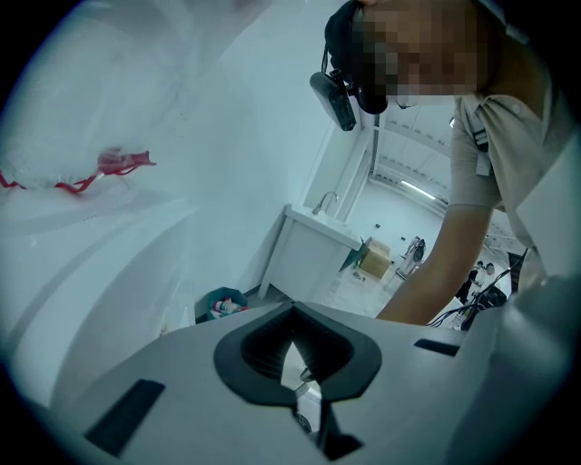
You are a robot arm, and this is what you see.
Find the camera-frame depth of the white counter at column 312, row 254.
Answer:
I'd say 0.96 m.
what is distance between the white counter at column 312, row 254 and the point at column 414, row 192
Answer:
About 5.16 m.
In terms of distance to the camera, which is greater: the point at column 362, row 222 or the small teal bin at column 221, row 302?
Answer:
It would be the point at column 362, row 222.
